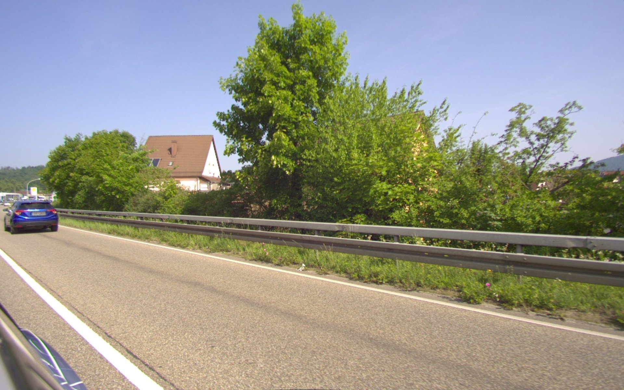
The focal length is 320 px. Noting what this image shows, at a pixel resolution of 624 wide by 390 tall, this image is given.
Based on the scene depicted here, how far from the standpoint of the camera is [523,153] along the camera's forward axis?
26.6 ft

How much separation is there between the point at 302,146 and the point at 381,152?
2339 millimetres

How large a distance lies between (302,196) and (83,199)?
70.4 feet

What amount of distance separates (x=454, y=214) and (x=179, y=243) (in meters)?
8.14

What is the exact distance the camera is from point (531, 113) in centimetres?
790

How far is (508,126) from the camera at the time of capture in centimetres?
738

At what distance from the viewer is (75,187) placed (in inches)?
1009

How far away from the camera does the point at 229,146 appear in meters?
10.9

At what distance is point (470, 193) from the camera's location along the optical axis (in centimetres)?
803

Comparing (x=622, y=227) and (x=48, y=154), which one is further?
(x=48, y=154)

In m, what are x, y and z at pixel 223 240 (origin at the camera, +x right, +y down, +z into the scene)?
(-2.56, 1.39, 9.89)

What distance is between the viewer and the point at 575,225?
6525 mm

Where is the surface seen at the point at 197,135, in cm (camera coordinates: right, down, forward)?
(-1673, -873, 4958)

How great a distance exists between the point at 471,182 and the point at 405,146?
2.02m

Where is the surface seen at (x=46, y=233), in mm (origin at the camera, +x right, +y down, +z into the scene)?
(-12667, 1853, 15789)

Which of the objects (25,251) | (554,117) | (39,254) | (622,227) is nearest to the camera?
(622,227)

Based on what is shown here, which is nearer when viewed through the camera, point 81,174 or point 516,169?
point 516,169

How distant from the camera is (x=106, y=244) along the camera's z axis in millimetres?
11005

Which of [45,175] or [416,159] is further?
[45,175]

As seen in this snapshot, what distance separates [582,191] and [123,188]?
20858 mm

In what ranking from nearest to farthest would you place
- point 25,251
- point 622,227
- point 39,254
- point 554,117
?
point 622,227 < point 554,117 < point 39,254 < point 25,251

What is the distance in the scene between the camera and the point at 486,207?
7.08 meters

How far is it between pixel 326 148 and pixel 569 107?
571cm
